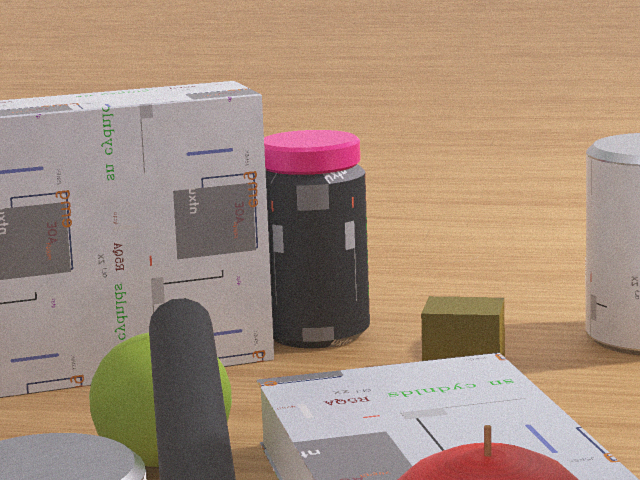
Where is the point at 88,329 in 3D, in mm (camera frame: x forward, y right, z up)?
(839, -122, -47)

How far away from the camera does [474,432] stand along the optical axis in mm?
671

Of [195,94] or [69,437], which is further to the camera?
[195,94]

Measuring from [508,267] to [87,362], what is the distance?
32.2 cm

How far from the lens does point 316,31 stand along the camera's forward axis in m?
2.35

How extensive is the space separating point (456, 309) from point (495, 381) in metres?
0.10

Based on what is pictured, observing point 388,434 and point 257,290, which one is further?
point 257,290

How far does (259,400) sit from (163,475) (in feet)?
1.17

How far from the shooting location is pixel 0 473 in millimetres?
640

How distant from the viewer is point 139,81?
1926mm

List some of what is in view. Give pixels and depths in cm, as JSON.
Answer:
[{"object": "jar", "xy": [317, 238], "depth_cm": 87.2}]

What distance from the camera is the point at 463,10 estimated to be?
2556mm

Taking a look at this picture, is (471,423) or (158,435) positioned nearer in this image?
(158,435)

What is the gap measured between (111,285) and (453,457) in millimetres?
345

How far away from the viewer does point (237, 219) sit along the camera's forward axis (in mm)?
851

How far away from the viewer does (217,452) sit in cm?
46.2

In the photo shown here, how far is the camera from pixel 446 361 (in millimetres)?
763

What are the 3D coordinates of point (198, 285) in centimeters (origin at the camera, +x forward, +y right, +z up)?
(85.2, -6.5, -2.4)
